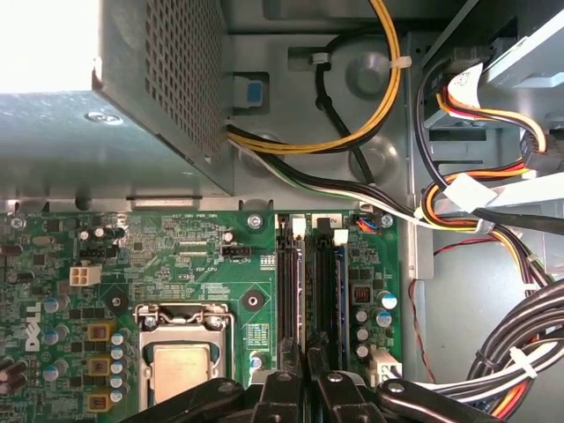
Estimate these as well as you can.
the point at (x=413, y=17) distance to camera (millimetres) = 192
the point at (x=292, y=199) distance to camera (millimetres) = 202
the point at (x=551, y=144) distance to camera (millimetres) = 122
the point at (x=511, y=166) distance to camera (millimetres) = 136
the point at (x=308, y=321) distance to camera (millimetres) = 177
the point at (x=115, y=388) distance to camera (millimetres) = 184
